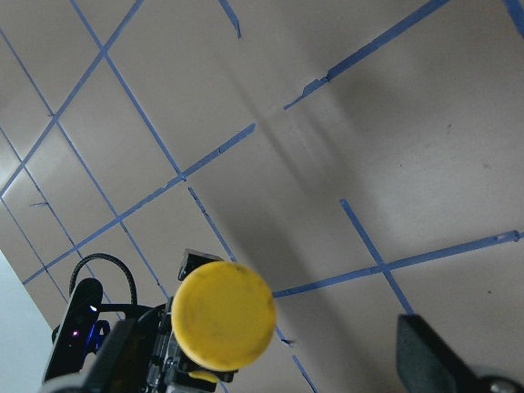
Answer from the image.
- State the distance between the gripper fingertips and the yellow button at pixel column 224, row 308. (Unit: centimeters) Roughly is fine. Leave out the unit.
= 9
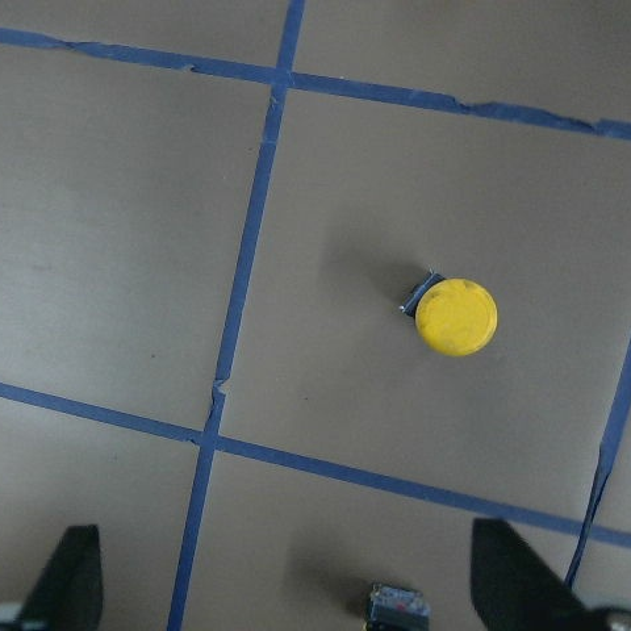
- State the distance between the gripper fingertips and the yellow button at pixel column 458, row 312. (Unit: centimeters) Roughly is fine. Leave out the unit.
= 18
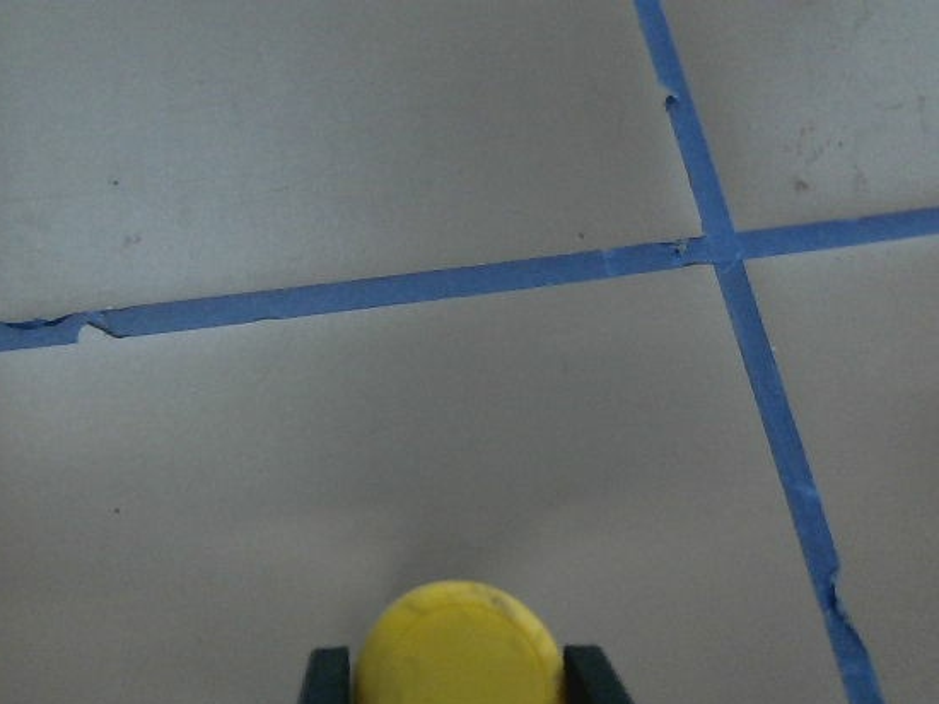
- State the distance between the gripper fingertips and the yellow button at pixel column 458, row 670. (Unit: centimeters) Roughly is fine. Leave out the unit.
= 2
